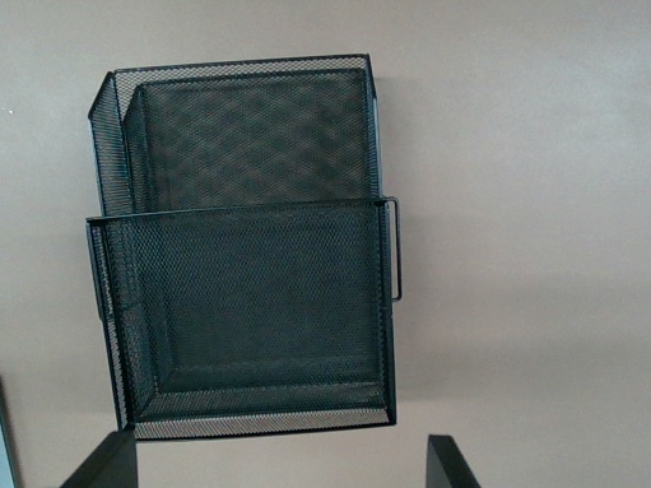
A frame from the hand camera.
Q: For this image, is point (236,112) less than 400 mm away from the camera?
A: no
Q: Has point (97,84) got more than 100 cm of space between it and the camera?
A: no
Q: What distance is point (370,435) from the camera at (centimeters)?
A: It's 58.8 cm away.
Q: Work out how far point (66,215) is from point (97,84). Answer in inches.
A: 5.8 in
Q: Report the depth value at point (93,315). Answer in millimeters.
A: Its depth is about 565 mm.
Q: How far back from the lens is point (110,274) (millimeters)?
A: The camera is 424 mm from point (110,274).
